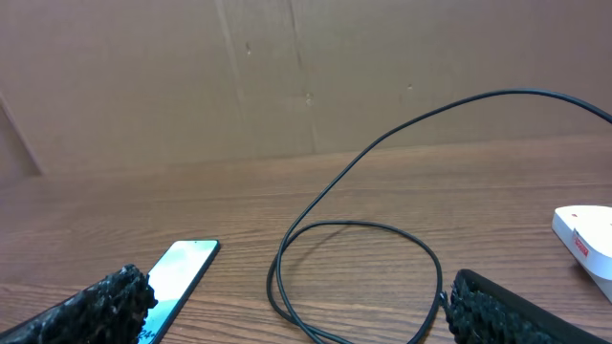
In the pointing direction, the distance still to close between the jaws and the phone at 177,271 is 8.8 in.
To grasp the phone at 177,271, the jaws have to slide left.
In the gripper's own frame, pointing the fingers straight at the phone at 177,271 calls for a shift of 6.2 in to the left and 8.0 in down.
